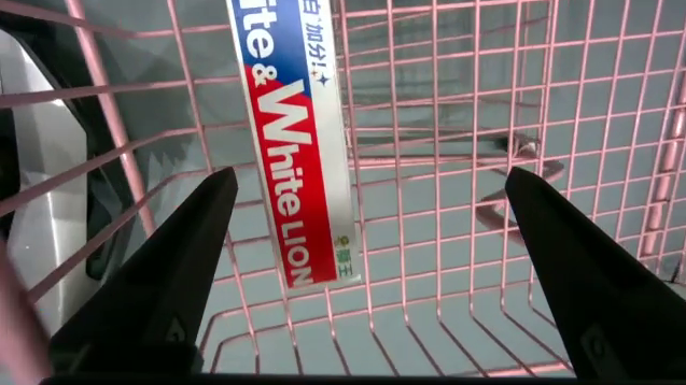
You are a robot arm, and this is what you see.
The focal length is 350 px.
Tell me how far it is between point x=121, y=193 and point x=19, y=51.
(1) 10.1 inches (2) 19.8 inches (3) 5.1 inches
(1) 10.1 inches
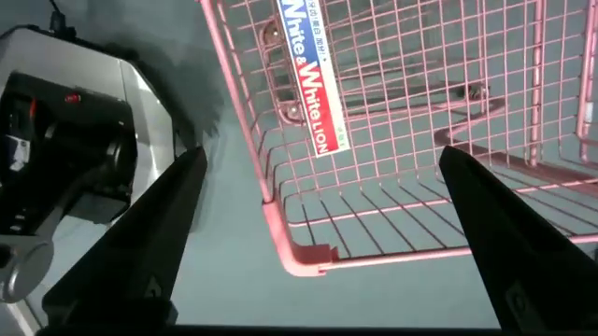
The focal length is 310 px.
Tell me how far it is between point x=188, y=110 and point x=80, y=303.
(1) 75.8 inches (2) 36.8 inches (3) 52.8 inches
(2) 36.8 inches
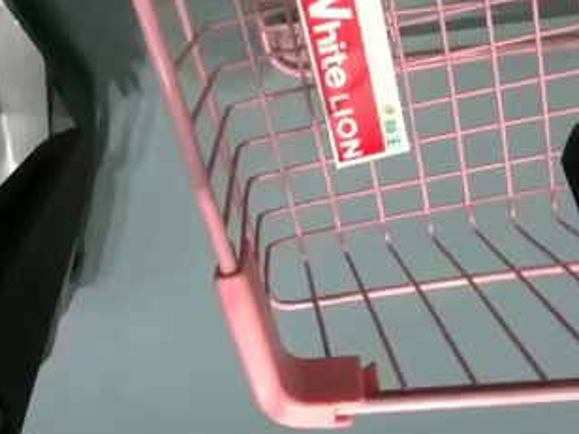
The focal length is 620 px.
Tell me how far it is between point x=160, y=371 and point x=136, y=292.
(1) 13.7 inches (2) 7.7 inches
(2) 7.7 inches
